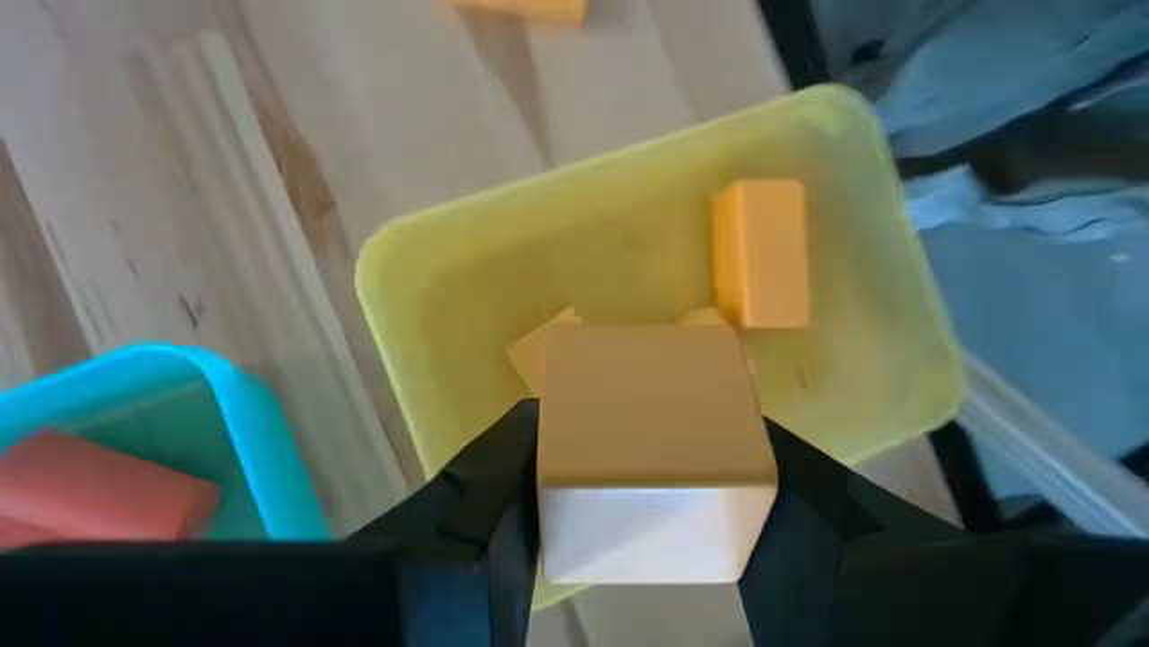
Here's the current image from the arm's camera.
[request] Tell me the width of the orange block seen at (650, 448) in the real world.
[reply] around 3.1 cm
[request] How far does the yellow tray seen at (898, 342) lie from the point of view of this shot?
[reply] around 23.8 cm
[request] From where this photo was taken, how far away is the orange block seen at (650, 448)?
[reply] around 7.6 cm
